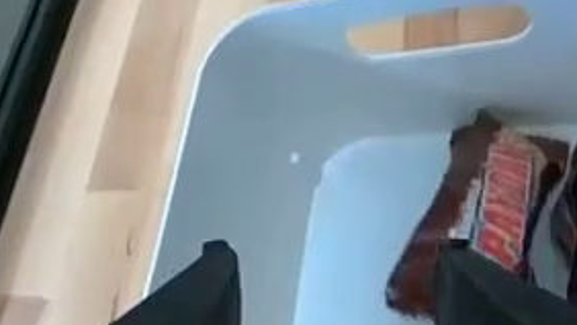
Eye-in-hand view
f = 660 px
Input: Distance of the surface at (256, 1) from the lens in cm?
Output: 33.7
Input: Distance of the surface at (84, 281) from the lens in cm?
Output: 30.5
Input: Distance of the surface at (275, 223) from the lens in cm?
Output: 24.2
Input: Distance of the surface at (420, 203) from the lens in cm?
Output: 24.4
